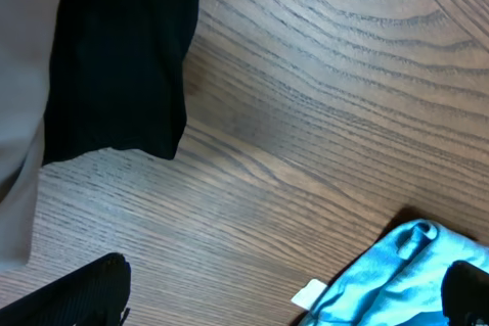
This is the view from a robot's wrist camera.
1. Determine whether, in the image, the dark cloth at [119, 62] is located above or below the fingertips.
above
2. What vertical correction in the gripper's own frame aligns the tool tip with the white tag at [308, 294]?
down by 13.7 centimetres
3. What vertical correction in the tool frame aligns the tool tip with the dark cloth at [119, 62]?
up by 5.2 centimetres
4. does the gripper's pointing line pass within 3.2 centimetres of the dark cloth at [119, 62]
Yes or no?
no
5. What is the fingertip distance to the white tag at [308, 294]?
17.7 centimetres
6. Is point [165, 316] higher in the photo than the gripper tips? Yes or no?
no
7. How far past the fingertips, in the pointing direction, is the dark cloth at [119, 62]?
3.8 centimetres
